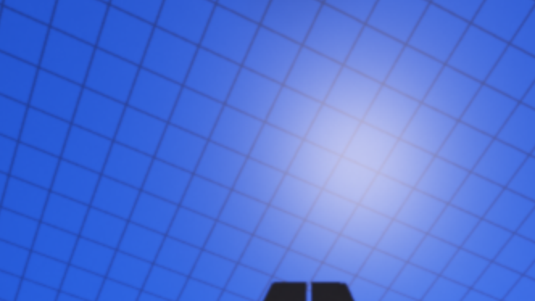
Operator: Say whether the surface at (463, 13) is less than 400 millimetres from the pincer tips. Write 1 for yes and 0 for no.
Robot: 1
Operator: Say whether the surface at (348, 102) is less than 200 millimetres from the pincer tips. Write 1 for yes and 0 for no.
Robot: 0
